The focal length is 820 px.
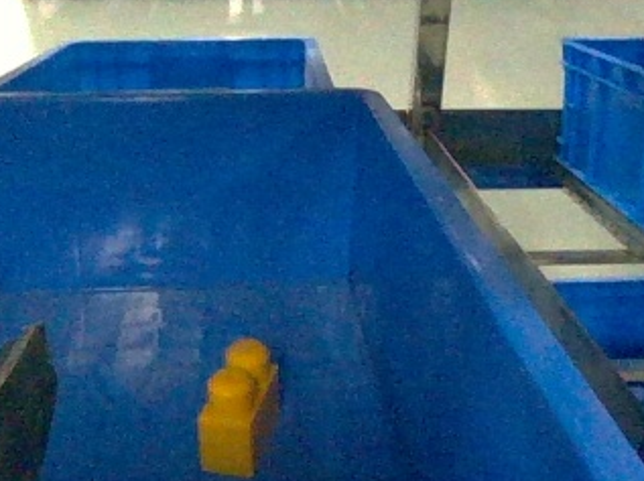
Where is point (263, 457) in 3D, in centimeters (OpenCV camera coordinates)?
(-3.6, 13.0, 50.2)

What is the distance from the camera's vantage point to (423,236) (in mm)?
441

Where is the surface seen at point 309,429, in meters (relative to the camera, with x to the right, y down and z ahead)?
(-0.009, 0.119, 0.527)

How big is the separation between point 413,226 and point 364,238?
0.154 metres

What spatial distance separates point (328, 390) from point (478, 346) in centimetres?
23.5

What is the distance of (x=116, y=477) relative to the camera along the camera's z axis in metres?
0.483

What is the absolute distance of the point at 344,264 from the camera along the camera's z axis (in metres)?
0.691

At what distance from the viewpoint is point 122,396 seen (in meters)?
0.555

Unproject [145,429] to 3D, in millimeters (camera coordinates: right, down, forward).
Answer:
(-112, 119, 524)

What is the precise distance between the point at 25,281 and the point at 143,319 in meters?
0.113

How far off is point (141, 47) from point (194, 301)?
1.633ft

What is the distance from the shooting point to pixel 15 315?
2.116ft

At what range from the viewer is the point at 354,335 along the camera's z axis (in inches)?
24.53

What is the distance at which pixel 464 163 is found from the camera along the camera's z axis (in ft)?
3.683

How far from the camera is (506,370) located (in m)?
0.309

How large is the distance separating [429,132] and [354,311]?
0.454 m

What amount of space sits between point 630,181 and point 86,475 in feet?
2.132

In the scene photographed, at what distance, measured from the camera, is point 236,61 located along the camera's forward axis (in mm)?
1049
